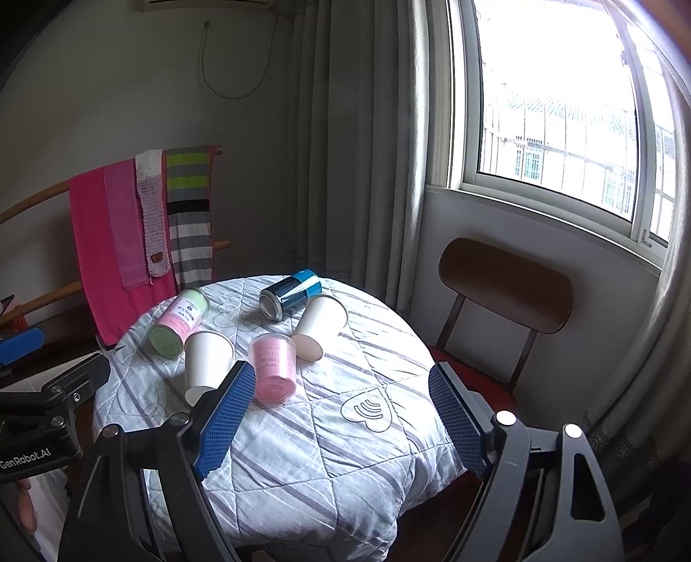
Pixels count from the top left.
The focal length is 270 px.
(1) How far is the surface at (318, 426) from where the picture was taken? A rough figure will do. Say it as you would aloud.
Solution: Two hundred seventy-four millimetres
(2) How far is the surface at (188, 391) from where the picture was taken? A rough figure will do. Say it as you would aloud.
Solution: Two hundred fifty-four millimetres
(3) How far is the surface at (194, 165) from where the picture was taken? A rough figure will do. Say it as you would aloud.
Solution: Nine hundred thirty-two millimetres
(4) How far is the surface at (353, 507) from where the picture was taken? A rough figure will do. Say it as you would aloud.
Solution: One hundred ninety-six millimetres
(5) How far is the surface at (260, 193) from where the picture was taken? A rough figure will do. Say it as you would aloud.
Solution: One thousand four hundred thirty-seven millimetres
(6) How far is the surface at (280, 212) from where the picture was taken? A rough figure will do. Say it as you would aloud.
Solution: One thousand five hundred fifty-nine millimetres
